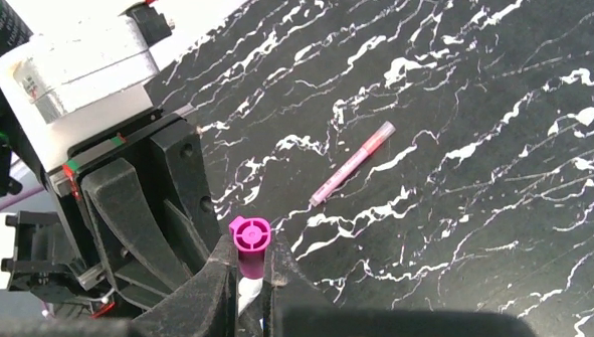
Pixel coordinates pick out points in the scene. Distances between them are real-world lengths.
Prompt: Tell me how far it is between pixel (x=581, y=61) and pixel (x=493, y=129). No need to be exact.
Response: 10 centimeters

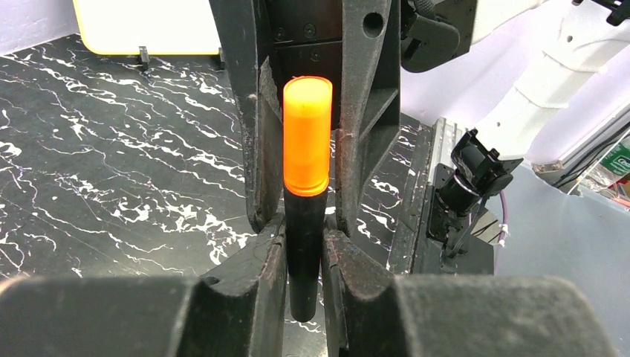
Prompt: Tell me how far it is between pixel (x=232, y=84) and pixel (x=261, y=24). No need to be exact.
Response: 3 centimeters

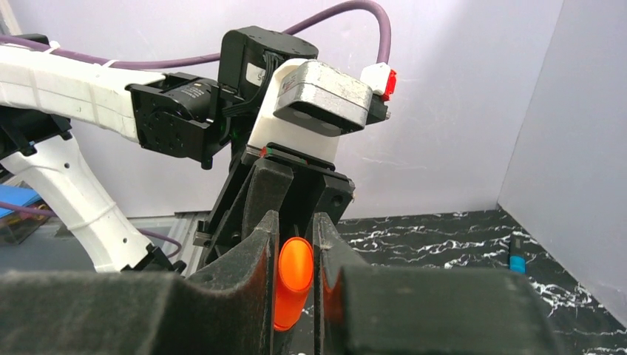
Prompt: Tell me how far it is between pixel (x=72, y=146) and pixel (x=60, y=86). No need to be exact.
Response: 15 centimeters

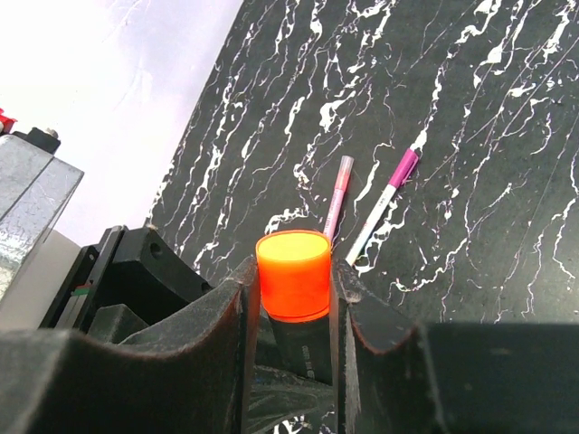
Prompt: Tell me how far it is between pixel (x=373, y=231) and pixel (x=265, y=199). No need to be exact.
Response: 16 centimeters

